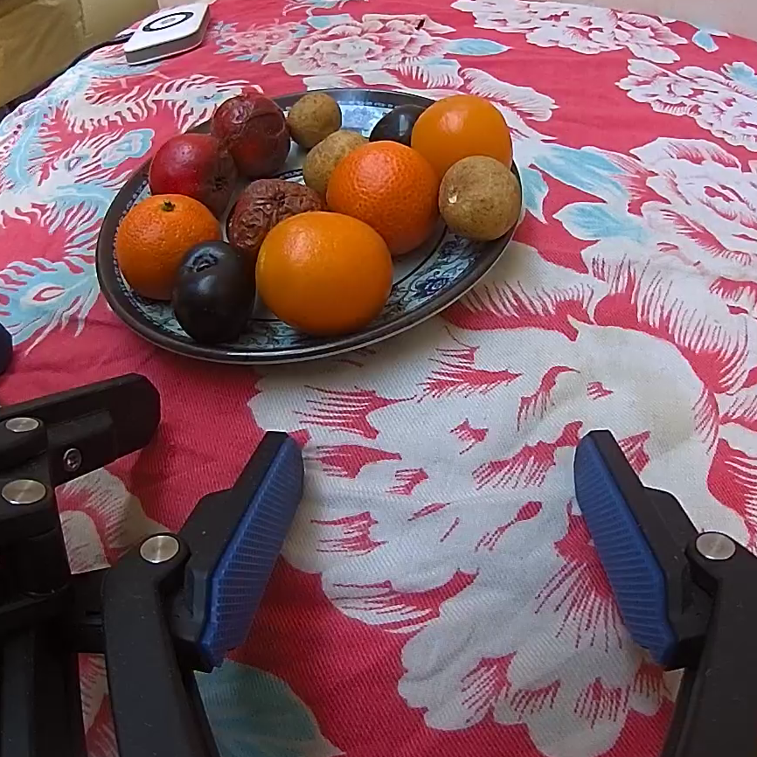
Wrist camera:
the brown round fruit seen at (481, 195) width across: 0.023 m
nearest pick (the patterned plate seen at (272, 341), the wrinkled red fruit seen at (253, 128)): the patterned plate
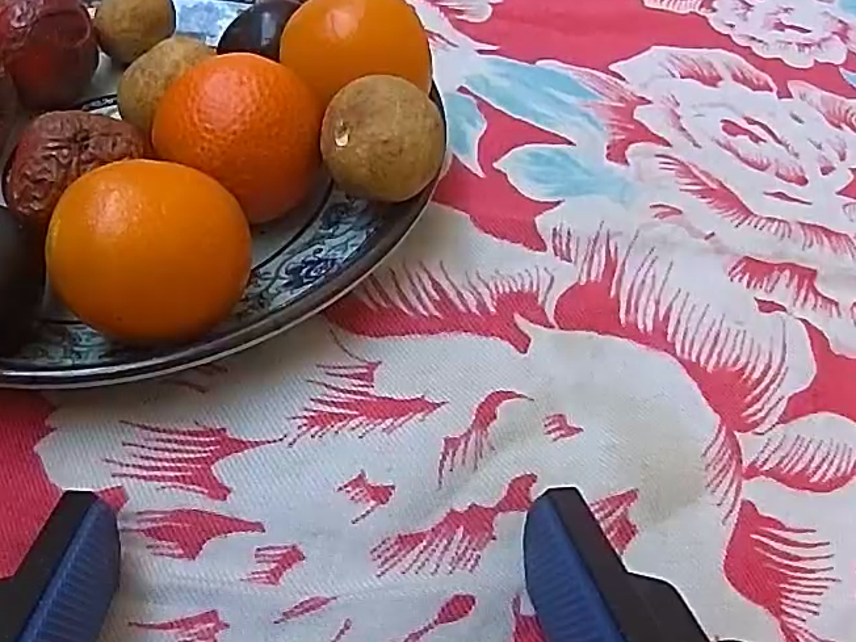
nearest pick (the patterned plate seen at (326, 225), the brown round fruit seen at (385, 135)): the brown round fruit
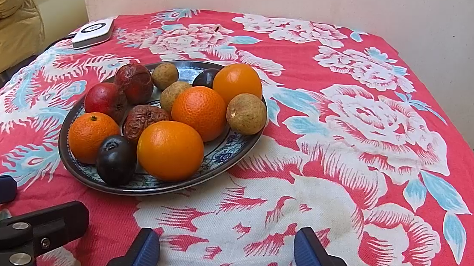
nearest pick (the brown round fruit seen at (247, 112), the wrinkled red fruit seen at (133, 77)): the brown round fruit
